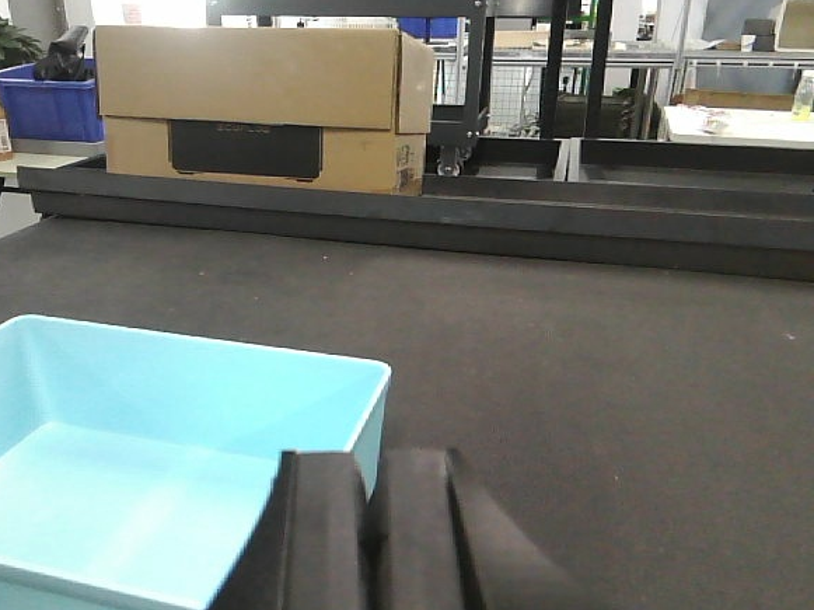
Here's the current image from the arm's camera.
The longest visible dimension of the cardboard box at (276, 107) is 50.7 centimeters.
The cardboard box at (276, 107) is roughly 21.5 centimeters across.
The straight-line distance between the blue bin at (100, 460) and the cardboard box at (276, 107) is 61.8 centimeters.
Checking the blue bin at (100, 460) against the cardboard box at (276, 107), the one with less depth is the blue bin.
